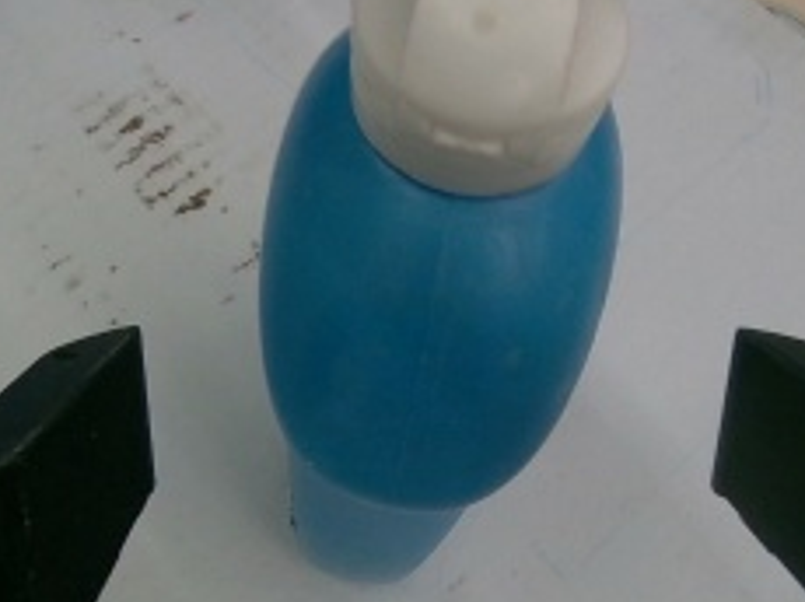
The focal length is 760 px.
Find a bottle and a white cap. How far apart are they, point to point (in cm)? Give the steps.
Bottle: at (442, 204), depth: about 9.5 cm
White cap: at (491, 15), depth: about 8.1 cm
Offset across the image: about 1.8 cm
Depth offset = 9.5 - 8.1 = 1.4 cm
Straight-line distance = sqrt(offset across the image^2 + depth offset^2) = sqrt(1.8^2 + 1.4^2) = 2.3 cm
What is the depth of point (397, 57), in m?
0.086
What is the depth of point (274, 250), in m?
0.110
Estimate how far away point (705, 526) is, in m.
0.253
